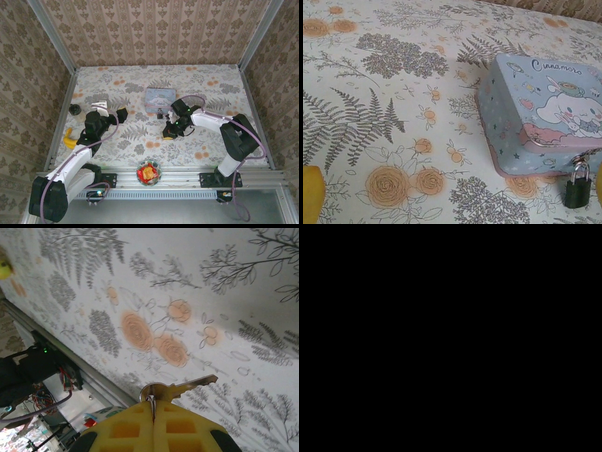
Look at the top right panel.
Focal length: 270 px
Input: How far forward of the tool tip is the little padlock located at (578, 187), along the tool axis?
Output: About 14.3 cm
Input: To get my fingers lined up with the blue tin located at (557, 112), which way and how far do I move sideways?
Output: Right by 10.9 cm
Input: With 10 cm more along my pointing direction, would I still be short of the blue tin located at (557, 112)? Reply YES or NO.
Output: YES
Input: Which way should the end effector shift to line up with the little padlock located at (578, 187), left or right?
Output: Right
